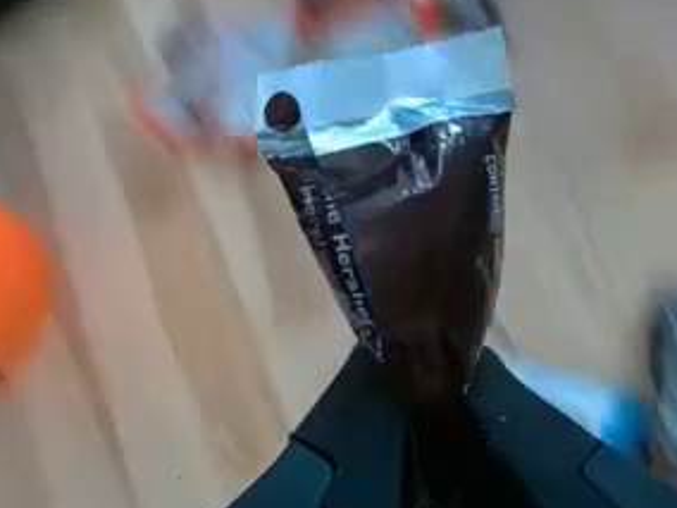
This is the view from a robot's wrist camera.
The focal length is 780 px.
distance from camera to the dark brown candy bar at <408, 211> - 3.6in
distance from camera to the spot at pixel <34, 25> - 19.4in
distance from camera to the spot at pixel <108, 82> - 17.8in
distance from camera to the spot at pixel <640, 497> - 2.5in
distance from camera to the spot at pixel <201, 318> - 15.0in
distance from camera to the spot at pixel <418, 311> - 3.6in
